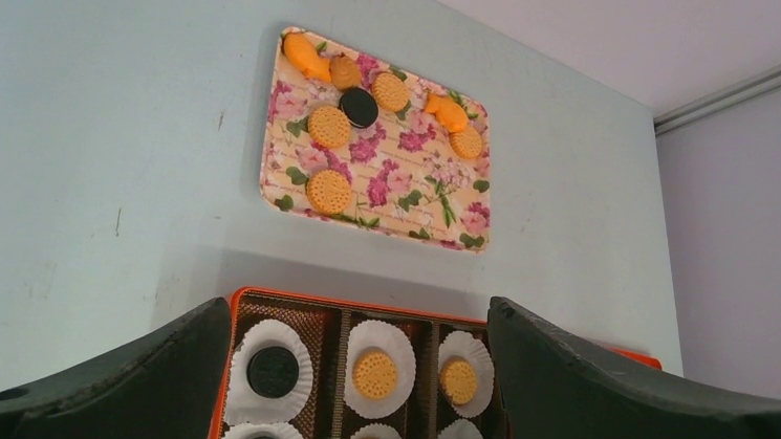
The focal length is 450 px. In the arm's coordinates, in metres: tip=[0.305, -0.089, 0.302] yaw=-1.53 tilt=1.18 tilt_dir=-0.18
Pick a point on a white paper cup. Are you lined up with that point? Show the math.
White paper cup: pixel (257, 409)
Going straight down, the gripper lands at: (206, 343)
Error right in the picture ≈ 0.046 m
Error up in the picture ≈ -0.057 m
Picture right, in the arm's axes = (cos(yaw), sin(yaw)) = (cos(-1.53), sin(-1.53)) = (0.041, -0.999)
Picture up, in the arm's axes = (-sin(yaw), cos(yaw)) = (0.999, 0.041)
Move = error right * picture right + error up * picture up = 0.046 * (0.041, -0.999) + (-0.057) * (0.999, 0.041) = (-0.055, -0.048) m
Goal = tip + move = (0.305, -0.089) + (-0.055, -0.048) = (0.250, -0.137) m
Length of the move = sqrt((-0.055)^2 + (-0.048)^2) = 0.073 m
Lined up (within 0.02 m)? 0.073 >= 0.02, so no
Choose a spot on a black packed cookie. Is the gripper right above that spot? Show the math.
Black packed cookie: pixel (359, 107)
Going straight down, the gripper lands at: (206, 343)
Error right in the picture ≈ 0.144 m
Error up in the picture ≈ 0.265 m
Picture right, in the arm's axes = (cos(yaw), sin(yaw)) = (cos(-1.53), sin(-1.53)) = (0.041, -0.999)
Picture up, in the arm's axes = (-sin(yaw), cos(yaw)) = (0.999, 0.041)
Move = error right * picture right + error up * picture up = 0.144 * (0.041, -0.999) + 0.265 * (0.999, 0.041) = (0.271, -0.133) m
Goal = tip + move = (0.305, -0.089) + (0.271, -0.133) = (0.576, -0.222) m
Length of the move = sqrt(0.271^2 + (-0.133)^2) = 0.302 m
Lined up (within 0.02 m)? 0.302 >= 0.02, so no
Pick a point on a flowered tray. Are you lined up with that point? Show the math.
Flowered tray: pixel (420, 189)
Going straight down, the gripper lands at: (206, 343)
Error right in the picture ≈ 0.235 m
Error up in the picture ≈ 0.187 m
Picture right, in the arm's axes = (cos(yaw), sin(yaw)) = (cos(-1.53), sin(-1.53)) = (0.041, -0.999)
Picture up, in the arm's axes = (-sin(yaw), cos(yaw)) = (0.999, 0.041)
Move = error right * picture right + error up * picture up = 0.235 * (0.041, -0.999) + 0.187 * (0.999, 0.041) = (0.196, -0.227) m
Goal = tip + move = (0.305, -0.089) + (0.196, -0.227) = (0.501, -0.316) m
Length of the move = sqrt(0.196^2 + (-0.227)^2) = 0.300 m
Lined up (within 0.02 m)? 0.300 >= 0.02, so no
